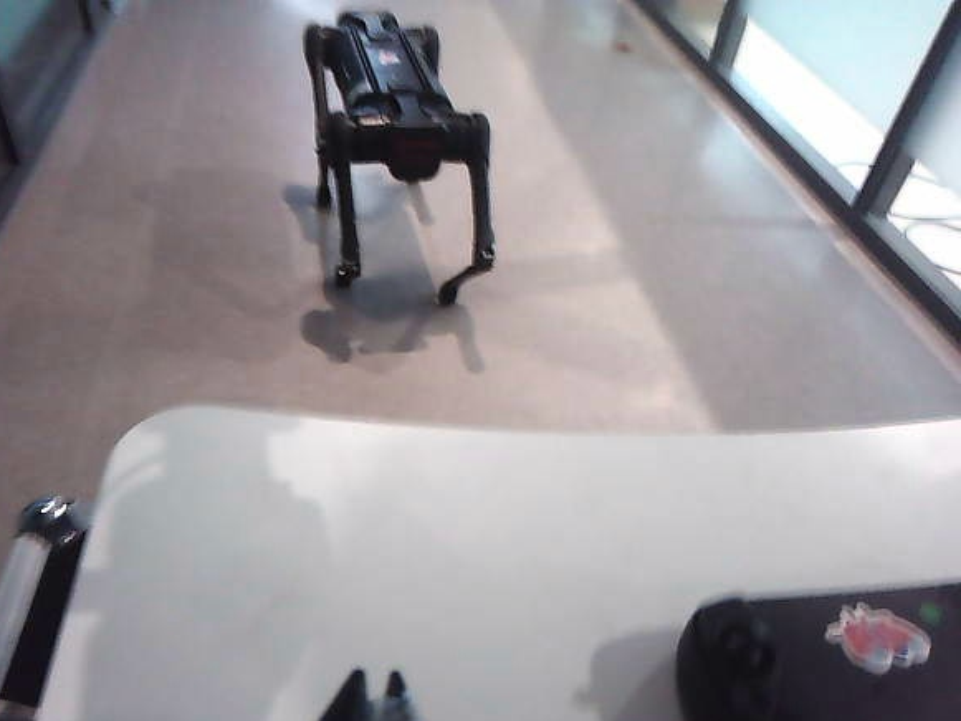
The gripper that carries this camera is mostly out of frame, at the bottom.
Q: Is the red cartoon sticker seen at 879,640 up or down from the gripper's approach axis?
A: down
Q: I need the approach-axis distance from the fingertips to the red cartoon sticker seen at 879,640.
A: 20.6 centimeters
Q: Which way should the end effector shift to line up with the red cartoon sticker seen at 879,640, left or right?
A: right
